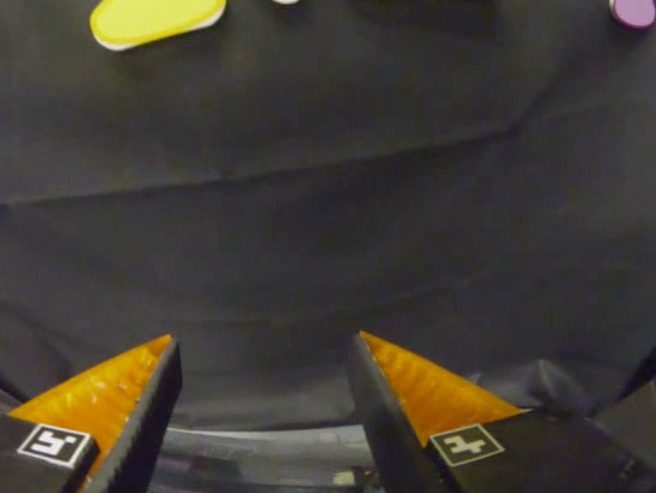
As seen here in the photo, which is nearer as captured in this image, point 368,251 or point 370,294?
point 368,251

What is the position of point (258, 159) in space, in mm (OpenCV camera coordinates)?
(-69, -99, 375)

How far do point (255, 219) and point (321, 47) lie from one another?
233mm

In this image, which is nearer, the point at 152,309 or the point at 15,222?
the point at 15,222

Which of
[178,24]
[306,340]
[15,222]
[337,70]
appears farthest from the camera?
[306,340]

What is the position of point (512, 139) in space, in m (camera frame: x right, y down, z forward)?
(0.215, -0.129, 0.391)

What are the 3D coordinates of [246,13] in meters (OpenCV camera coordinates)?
(-0.061, -0.215, 0.256)

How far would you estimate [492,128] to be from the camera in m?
0.377

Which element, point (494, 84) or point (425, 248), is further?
point (425, 248)

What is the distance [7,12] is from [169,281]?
0.447 m

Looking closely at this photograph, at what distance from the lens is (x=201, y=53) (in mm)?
279

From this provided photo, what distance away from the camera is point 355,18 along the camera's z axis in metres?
0.271

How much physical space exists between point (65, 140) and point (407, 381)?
1.326 ft

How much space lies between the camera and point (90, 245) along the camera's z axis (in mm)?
450

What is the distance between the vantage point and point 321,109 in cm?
33.8

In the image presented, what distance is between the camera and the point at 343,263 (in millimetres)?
516

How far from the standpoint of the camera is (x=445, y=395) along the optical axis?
0.109 meters

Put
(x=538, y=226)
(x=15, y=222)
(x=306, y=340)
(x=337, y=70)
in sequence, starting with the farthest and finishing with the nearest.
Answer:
(x=306, y=340), (x=538, y=226), (x=15, y=222), (x=337, y=70)

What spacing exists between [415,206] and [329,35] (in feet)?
0.809

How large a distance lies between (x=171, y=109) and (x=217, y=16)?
112mm

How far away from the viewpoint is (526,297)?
2.166ft

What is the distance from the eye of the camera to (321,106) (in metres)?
0.335

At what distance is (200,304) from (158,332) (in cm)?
14.6
